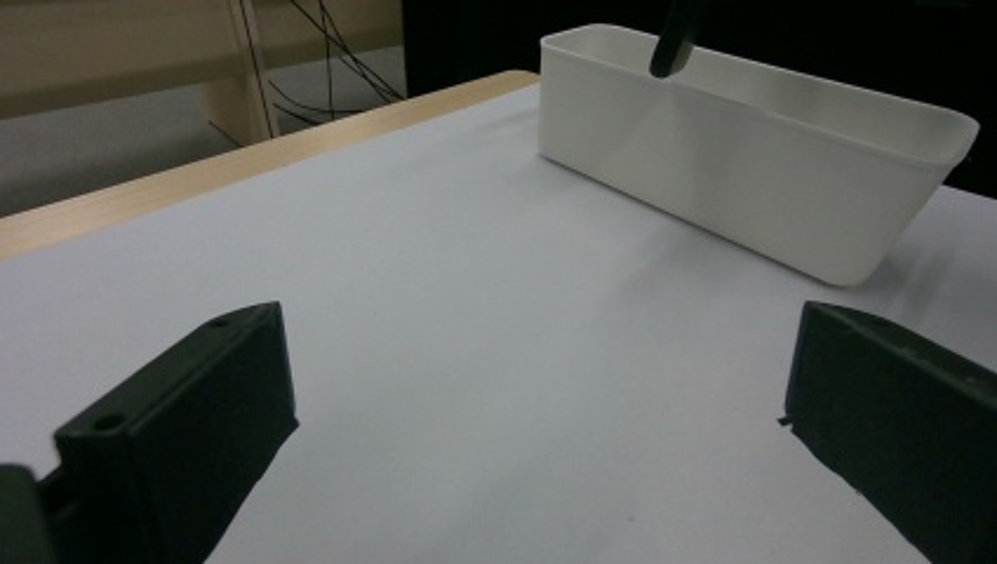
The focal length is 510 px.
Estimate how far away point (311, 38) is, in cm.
156.3
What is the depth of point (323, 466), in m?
0.21
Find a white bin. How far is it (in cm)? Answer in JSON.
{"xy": [753, 151], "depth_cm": 31.7}
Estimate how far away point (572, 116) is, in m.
0.40
